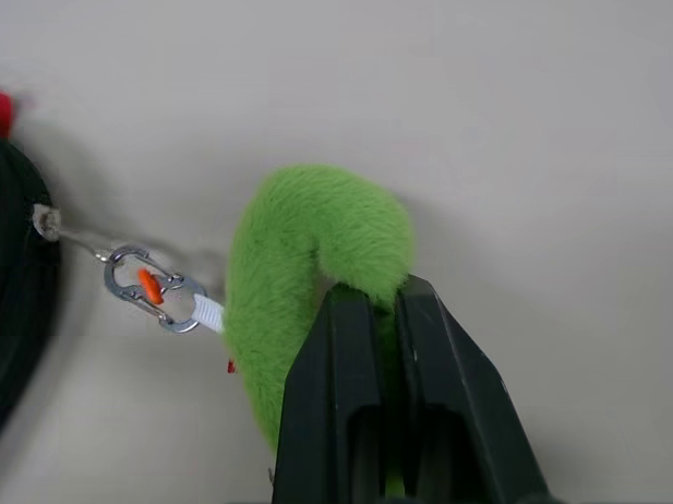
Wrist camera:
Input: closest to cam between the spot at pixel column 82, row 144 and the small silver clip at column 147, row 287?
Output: the small silver clip at column 147, row 287
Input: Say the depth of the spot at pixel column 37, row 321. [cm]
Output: 12.2 centimeters
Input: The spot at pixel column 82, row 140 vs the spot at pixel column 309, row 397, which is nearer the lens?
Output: the spot at pixel column 309, row 397
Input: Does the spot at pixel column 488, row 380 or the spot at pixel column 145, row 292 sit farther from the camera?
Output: the spot at pixel column 145, row 292
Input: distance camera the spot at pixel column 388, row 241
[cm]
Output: 8.5 centimeters
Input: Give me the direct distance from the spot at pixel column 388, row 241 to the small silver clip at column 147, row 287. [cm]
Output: 7.1 centimeters
